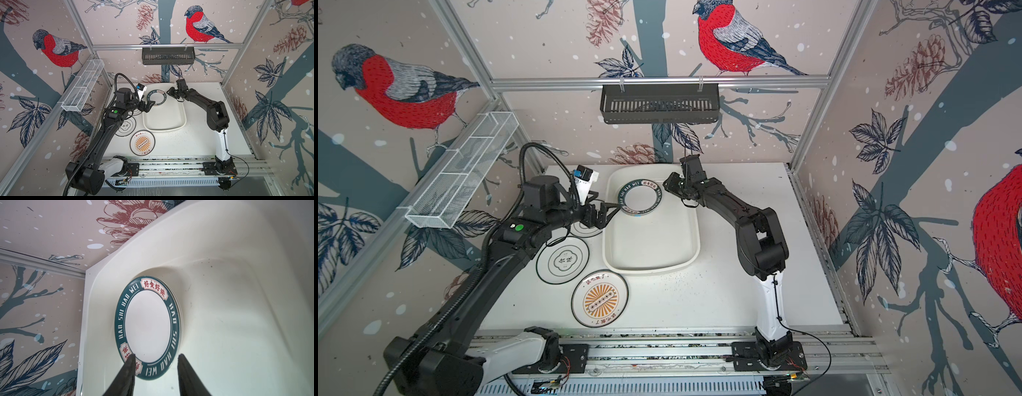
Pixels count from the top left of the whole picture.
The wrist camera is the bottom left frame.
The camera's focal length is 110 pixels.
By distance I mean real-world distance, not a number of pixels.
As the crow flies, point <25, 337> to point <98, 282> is forty-seven centimetres.
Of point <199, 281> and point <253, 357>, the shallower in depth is point <253, 357>.
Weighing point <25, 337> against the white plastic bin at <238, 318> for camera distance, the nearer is the white plastic bin at <238, 318>.
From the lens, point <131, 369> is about eight centimetres away.
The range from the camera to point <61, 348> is fifty-two centimetres.
